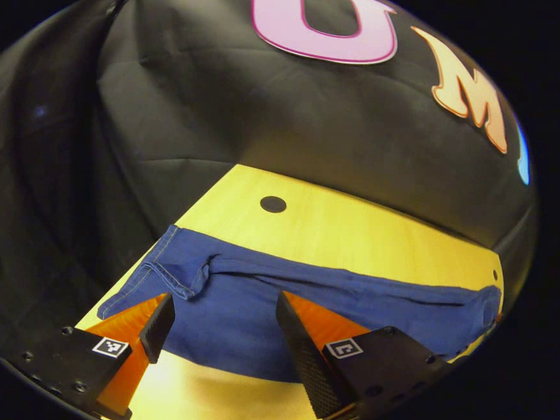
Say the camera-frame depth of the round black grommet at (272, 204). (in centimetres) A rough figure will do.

It's 43 centimetres away.

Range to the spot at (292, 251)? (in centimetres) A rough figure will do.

I'd say 34 centimetres.

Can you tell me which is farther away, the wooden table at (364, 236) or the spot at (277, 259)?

The wooden table at (364, 236) is further.

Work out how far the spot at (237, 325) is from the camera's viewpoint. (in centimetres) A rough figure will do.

The camera is 21 centimetres from the spot at (237, 325).

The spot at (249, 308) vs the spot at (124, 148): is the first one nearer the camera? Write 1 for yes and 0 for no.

1

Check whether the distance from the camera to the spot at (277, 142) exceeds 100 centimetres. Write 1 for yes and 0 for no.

0

